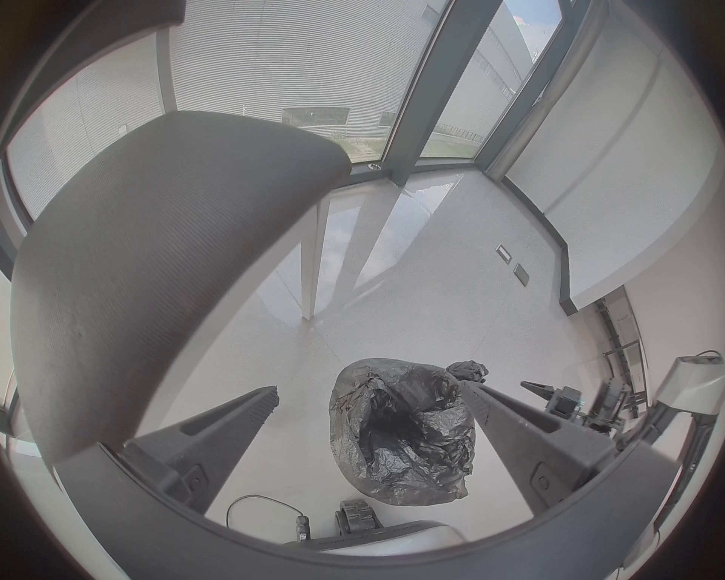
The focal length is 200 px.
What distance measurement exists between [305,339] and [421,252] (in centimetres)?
56.4

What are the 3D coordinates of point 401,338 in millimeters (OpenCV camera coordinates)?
(118, 144, 581)

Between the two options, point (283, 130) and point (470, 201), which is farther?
point (470, 201)

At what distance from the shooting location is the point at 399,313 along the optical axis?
619 millimetres

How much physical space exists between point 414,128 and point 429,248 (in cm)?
57.7

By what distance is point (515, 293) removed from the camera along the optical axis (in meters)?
0.871

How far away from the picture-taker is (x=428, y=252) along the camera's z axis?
0.794 metres

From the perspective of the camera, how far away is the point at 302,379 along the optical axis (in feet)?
1.487

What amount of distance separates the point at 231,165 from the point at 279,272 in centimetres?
47.1

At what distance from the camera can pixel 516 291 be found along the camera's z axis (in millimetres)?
886

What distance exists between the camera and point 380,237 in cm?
74.9

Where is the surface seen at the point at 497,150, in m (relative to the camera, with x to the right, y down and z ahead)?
(1.364, -1.430, 1.446)

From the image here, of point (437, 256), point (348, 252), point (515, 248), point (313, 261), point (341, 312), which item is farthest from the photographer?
point (515, 248)

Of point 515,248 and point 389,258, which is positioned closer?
point 389,258

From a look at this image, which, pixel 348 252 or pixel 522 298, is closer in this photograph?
pixel 348 252

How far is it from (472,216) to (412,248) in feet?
2.108

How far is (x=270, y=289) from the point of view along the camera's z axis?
534mm

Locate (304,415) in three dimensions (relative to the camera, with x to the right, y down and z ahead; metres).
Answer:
(-0.141, 0.300, 0.415)

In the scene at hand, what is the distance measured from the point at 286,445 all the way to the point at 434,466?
333 millimetres

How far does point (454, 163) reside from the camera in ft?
4.420

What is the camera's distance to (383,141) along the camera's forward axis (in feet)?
2.762

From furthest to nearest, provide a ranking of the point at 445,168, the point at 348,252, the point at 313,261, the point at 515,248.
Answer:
the point at 445,168, the point at 515,248, the point at 348,252, the point at 313,261

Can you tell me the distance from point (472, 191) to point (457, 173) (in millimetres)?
224
